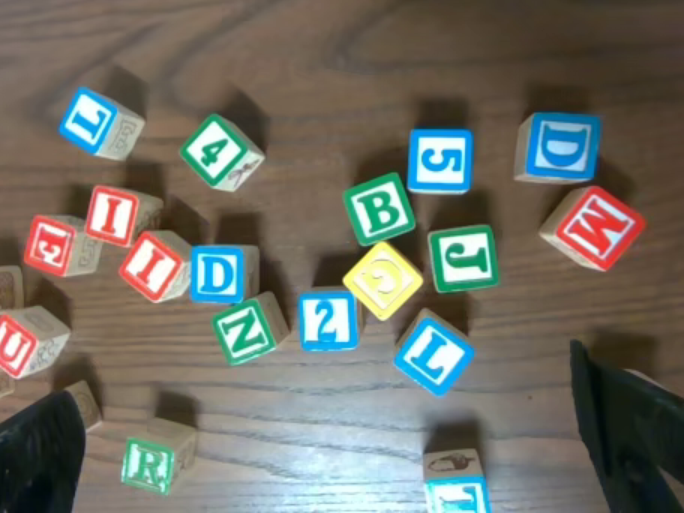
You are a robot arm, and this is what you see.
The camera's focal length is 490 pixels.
If the blue-faced cube at x=560, y=137 and the blue block at x=93, y=110 are sorted by x with reverse=True, which ends up last, the blue-faced cube at x=560, y=137 or the blue block at x=93, y=110? the blue block
Which way, rightward or leftward in the camera's view, must the yellow cube at x=383, y=279 be slid to knock into the blue-faced cube at x=560, y=137? rightward
Project the centers of the yellow cube at x=383, y=279 and the blue block at x=93, y=110 onto the image's horizontal axis. Which end of the resulting interval, right or left, comes from the blue block at x=93, y=110? left
